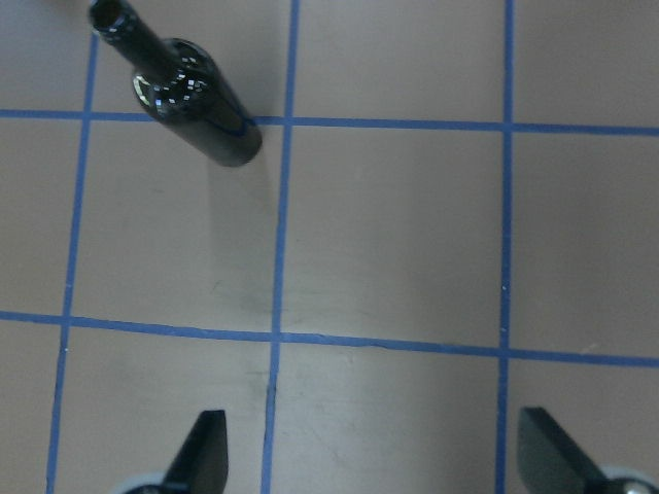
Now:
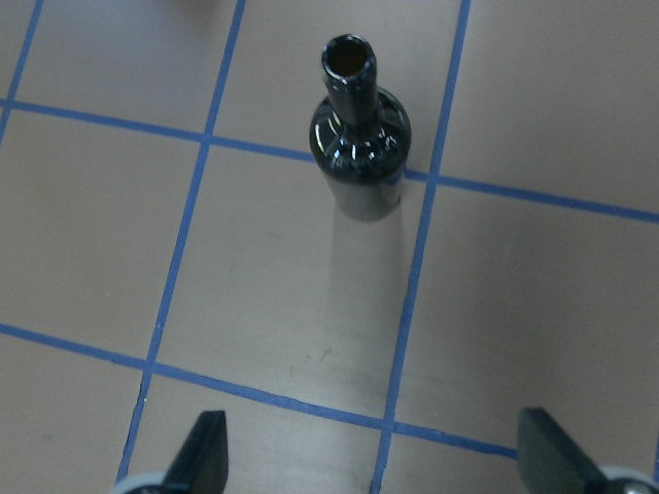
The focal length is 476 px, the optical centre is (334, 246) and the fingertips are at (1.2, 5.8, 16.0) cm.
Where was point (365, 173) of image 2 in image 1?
[188, 112]
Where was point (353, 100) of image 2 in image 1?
[133, 47]
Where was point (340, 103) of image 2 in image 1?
[126, 52]
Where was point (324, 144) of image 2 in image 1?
[146, 97]
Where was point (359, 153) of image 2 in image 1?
[177, 99]
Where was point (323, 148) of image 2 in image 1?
[147, 101]
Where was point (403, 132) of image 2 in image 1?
[210, 76]
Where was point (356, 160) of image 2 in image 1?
[176, 103]
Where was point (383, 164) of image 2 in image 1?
[200, 103]
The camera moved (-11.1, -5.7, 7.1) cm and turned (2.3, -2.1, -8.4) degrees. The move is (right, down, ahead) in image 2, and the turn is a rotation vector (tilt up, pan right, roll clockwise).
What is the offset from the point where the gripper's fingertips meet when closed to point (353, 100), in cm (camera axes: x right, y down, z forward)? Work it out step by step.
In image 1: (133, 47)
Lens distortion: small
Corrected for the turn = (133, 47) rotated by (-2.3, 2.1, 8.4) degrees = (185, 47)
Shift in x = 185 - 353 = -168 px
Pixels from centre = 185 - 334 = -149 px
Depth = (focal length * move right - pixels from centre * move ahead) / shift = (476 * (-11.1) - (-149) * 7.1) / (-168) = (-5283.6 - (-1057.9)) / (-168) = -4225.7 / (-168) = 25.2 cm
Right of the camera = (x - centre x) * depth / focal length = (353 - 334) * 25.2 / 476 = 1.0 cm
Down from the camera = (y - centre y) * depth / focal length = (100 - 246) * 25.2 / 476 = -7.7 cm
Offset = (right, down, depth) - fingertips = (1.0, -7.7, 25.2) - (1.2, 5.8, 16.0) = (-0.2, -13.5, 9.2) cm
Between the fingers? no
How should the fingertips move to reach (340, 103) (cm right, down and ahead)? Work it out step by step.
In image 1: (126, 52)
Lens distortion: small
Corrected for the turn = (126, 52) rotated by (-2.3, 2.1, 8.4) degrees = (178, 50)
Shift in x = 178 - 340 = -162 px
Pixels from centre = 178 - 334 = -156 px
Depth = (focal length * move right - pixels from centre * move ahead) / shift = (476 * (-11.1) - (-156) * 7.1) / (-162) = (-5283.6 - (-1107.6)) / (-162) = -4176 / (-162) = 25.8 cm
Right of the camera = (x - centre x) * depth / focal length = (340 - 334) * 25.8 / 476 = 0.3 cm
Down from the camera = (y - centre y) * depth / focal length = (103 - 246) * 25.8 / 476 = -7.8 cm
Offset = (right, down, depth) - fingertips = (0.3, -7.8, 25.8) - (1.2, 5.8, 16.0) = (-0.9, -13.6, 9.8) cm
Between the fingers? no
